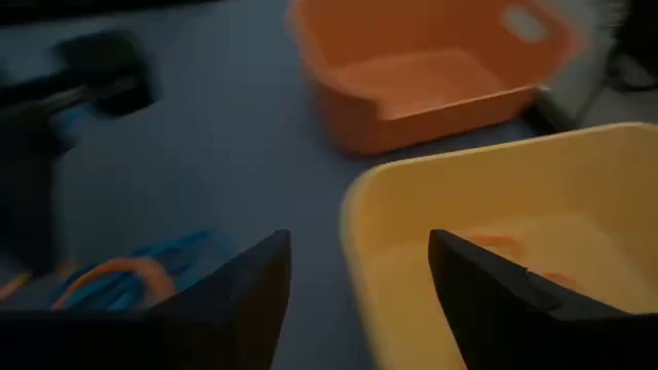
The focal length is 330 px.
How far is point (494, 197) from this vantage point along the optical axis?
0.682 feet

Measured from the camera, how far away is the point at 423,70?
345 millimetres

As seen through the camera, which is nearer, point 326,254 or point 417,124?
point 326,254

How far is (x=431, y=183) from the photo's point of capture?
0.606 feet

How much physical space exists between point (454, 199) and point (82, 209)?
0.266 m

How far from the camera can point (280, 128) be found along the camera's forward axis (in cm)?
29.8

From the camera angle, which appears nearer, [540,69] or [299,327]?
[299,327]

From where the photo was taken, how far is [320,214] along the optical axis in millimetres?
247

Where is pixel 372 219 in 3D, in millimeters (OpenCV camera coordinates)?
(22, 18, 179)

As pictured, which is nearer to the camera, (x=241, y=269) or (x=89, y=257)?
(x=241, y=269)

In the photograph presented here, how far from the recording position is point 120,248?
9.06 inches

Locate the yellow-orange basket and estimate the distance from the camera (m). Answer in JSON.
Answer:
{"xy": [535, 195], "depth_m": 0.215}

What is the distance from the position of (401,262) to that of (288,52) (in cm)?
26.2

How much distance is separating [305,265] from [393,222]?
6.7cm

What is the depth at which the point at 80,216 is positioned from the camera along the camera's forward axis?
0.804 feet

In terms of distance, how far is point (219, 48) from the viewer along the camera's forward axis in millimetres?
371

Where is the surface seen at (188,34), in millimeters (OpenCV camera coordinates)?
(-167, -178, 388)

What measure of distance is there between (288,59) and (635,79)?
2105mm
